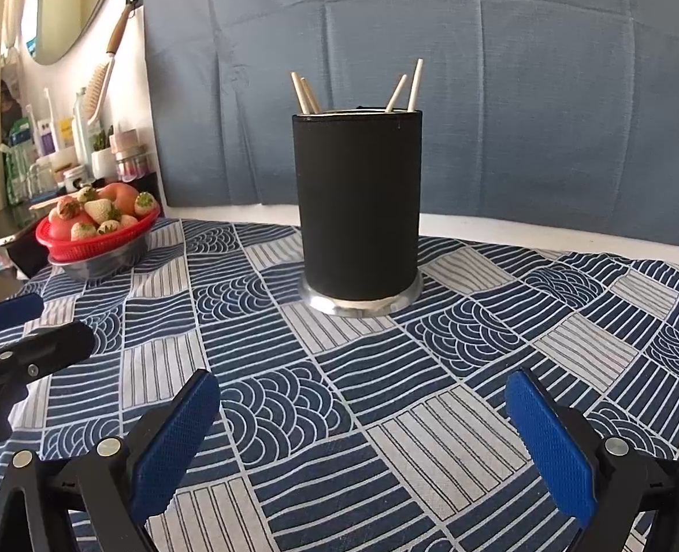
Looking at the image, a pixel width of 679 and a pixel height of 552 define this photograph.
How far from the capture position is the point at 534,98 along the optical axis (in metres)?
0.35

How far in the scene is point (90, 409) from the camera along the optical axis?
7.84 inches

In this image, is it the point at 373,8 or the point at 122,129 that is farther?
the point at 122,129

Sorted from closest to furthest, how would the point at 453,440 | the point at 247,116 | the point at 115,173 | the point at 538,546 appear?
the point at 538,546, the point at 453,440, the point at 247,116, the point at 115,173

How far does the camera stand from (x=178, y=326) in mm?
291

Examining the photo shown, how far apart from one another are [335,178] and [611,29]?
412mm

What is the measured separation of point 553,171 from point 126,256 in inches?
21.38

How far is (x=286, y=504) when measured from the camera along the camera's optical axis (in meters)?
0.15

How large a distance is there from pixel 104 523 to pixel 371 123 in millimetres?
247

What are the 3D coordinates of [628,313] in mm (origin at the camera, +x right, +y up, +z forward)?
(274, -37, 256)

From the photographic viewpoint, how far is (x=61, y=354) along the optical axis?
115 millimetres

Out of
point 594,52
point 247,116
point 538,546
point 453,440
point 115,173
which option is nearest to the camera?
point 538,546

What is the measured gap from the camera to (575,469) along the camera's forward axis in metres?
0.06

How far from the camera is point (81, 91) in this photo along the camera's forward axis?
0.55 metres

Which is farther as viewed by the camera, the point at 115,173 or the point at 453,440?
the point at 115,173

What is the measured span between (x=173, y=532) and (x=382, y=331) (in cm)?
20.5

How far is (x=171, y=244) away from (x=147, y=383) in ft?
0.93

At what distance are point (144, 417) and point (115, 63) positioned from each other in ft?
2.55

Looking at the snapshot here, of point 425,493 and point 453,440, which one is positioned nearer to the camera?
point 425,493

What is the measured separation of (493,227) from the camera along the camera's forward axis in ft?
1.47

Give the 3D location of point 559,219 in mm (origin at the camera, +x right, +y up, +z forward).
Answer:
(296, 75, 411)

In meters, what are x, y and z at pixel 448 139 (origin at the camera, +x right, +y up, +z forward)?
(0.137, 0.175, 0.416)

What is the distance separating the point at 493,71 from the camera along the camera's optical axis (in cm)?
35.3
